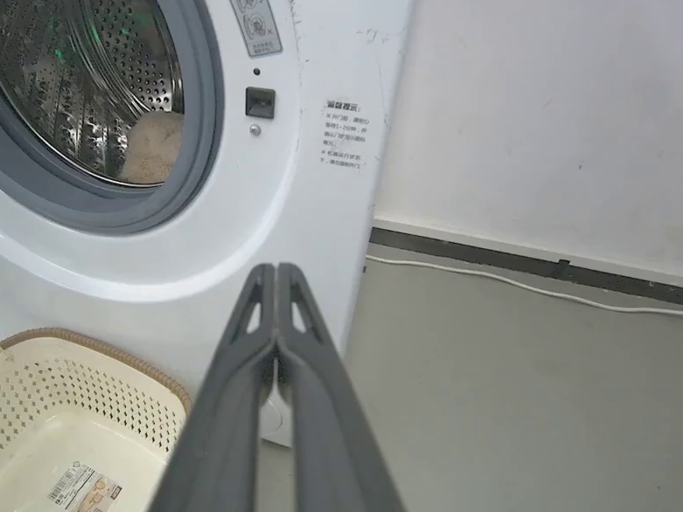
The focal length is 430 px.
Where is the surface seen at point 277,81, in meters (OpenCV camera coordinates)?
(-0.046, -0.126, 0.305)

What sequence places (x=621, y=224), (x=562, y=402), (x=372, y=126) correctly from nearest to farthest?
1. (x=372, y=126)
2. (x=562, y=402)
3. (x=621, y=224)

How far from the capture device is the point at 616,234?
0.892m

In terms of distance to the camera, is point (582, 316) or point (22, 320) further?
point (582, 316)

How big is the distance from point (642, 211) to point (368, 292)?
0.506 meters

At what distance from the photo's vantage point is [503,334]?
84.0 centimetres

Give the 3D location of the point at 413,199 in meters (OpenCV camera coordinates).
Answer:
(0.143, -0.118, 0.929)

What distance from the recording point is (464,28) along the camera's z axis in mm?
735

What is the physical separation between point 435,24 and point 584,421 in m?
0.669

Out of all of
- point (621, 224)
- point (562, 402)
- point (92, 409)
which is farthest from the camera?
point (621, 224)

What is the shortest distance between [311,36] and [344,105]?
4.8 cm

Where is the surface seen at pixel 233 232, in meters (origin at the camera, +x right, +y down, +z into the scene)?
(-0.100, -0.022, 0.390)

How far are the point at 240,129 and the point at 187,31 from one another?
8.0cm

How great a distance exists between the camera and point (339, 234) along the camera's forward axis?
0.350 meters

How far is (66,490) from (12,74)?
1.720 ft

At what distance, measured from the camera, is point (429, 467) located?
2.030ft

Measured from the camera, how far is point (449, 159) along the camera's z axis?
86.6cm

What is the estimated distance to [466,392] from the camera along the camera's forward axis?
0.727 meters

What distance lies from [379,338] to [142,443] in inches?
16.91

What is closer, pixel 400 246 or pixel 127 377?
pixel 127 377

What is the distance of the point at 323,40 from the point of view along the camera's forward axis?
0.879 ft

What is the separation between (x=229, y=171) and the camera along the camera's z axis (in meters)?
0.357

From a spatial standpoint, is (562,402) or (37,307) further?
(562,402)
